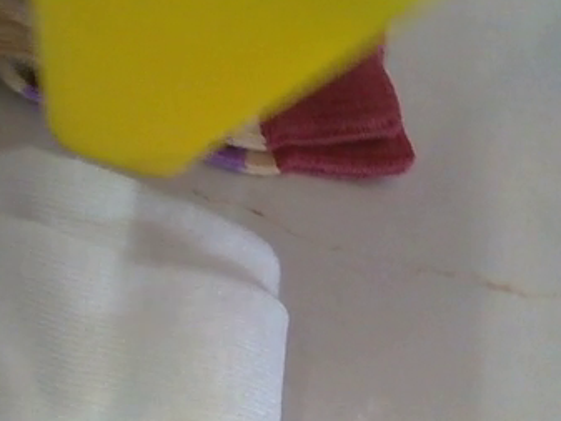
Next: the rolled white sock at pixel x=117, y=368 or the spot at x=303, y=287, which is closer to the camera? the rolled white sock at pixel x=117, y=368
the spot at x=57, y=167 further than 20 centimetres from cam nope
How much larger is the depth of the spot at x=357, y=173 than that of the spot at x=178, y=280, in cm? approximately 8.9 centimetres
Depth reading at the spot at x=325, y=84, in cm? approximately 18.8 centimetres
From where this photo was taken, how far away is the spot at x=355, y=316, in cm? approximately 16.8 centimetres
